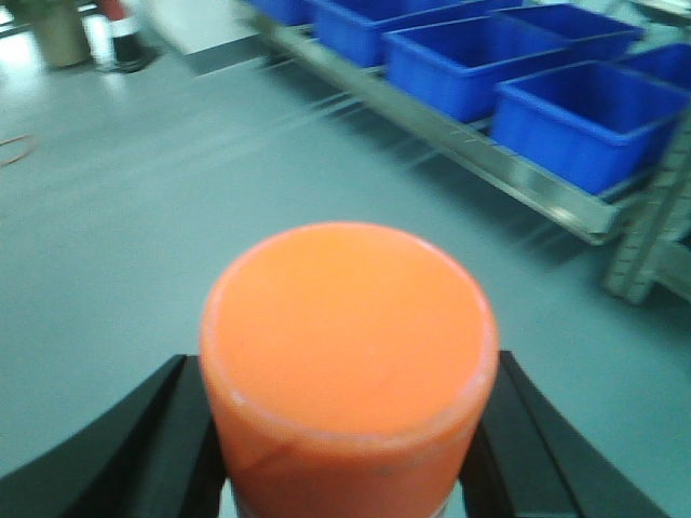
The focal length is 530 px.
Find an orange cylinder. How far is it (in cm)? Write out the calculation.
Location: (348, 357)
Edge pixels: (202, 370), (497, 370)
Size in the image = 497 - 202 = 295 px
Actual size ~ 4.9 cm
Distance from the camera = focal length * actual size / size in the image = 530 * 4.9 / 295 = 8.8 cm
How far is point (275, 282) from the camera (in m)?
0.101
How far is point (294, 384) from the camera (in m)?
0.085
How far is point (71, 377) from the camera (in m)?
1.372
